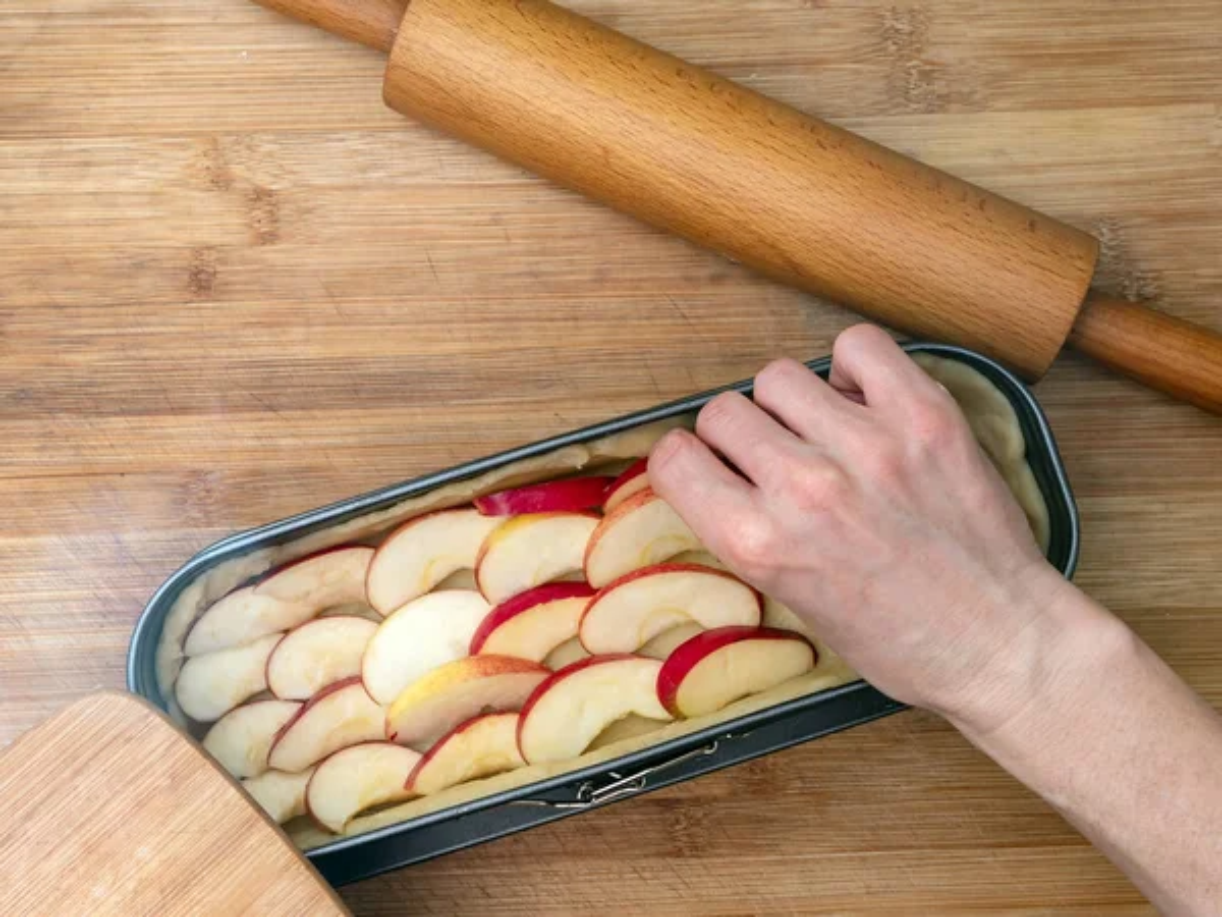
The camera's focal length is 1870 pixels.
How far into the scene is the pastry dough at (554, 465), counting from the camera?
~22.9 inches
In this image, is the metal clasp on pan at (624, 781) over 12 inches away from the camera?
Yes
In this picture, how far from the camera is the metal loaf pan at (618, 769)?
~22.2 inches
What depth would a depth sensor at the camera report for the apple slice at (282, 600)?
~23.0 inches
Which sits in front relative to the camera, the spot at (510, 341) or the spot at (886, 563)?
The spot at (886, 563)
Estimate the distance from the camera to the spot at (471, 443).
~24.5 inches
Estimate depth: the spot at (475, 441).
~24.5 inches
